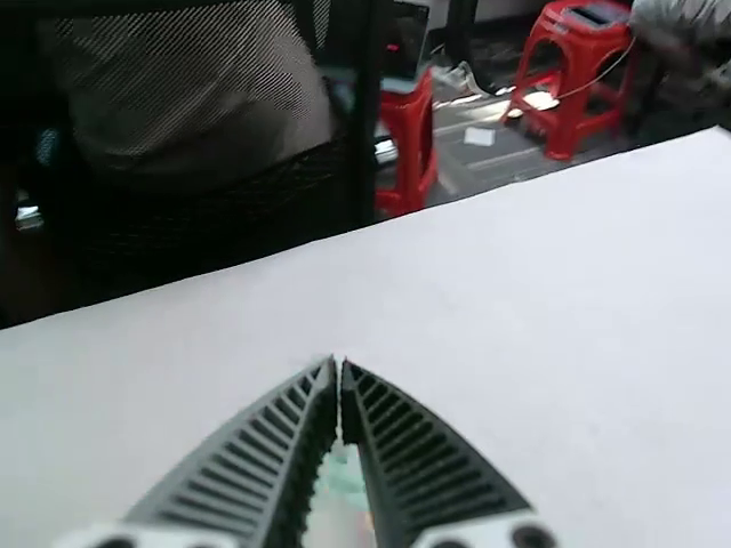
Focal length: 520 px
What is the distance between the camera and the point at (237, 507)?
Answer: around 8.6 centimetres
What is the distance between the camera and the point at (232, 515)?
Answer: around 8.5 centimetres
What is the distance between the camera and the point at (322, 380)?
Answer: around 12.4 centimetres
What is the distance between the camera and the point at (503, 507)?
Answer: around 8.6 centimetres
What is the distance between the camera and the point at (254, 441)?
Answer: around 10.1 centimetres
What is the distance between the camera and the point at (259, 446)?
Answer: around 10.0 centimetres
